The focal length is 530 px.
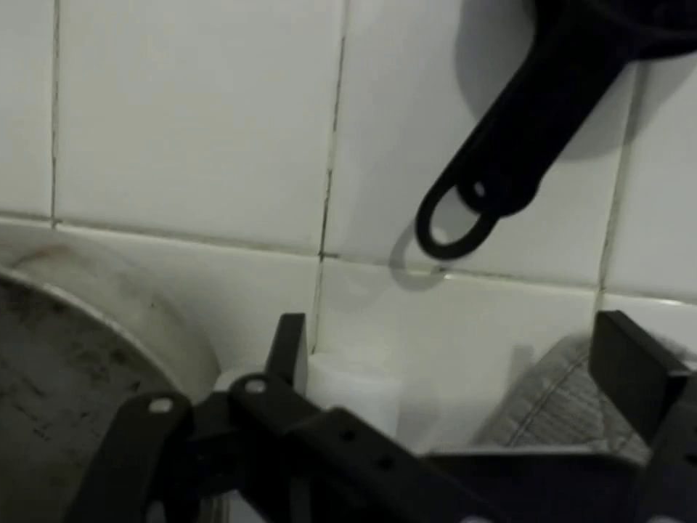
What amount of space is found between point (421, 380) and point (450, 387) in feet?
0.040

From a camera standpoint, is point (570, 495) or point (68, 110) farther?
point (68, 110)

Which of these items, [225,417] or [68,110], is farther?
[68,110]

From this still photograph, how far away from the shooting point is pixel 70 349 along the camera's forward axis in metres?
0.224

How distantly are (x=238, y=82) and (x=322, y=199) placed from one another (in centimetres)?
5.6

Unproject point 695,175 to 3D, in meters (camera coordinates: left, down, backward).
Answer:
(-0.132, -0.033, -0.202)

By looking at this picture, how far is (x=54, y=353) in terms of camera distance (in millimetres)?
224

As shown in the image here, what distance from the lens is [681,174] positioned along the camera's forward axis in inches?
7.95

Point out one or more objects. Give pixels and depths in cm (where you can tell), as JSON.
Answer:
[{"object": "grey quilted cloth", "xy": [552, 400], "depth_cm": 20.9}, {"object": "wide grey-rimmed pan", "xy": [38, 407], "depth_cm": 22.9}, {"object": "coffee pod", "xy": [356, 393]}]

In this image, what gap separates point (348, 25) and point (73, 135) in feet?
0.388

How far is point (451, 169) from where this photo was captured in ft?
0.539

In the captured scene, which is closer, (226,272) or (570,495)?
(570,495)

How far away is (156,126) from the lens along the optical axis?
0.213 metres

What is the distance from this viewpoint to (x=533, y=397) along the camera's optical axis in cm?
21.1

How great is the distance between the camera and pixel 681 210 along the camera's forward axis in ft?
0.667

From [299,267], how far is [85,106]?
107 millimetres

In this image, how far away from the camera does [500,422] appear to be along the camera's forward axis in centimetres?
21.6

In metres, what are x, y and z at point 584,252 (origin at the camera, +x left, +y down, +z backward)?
(-0.092, -0.004, -0.208)
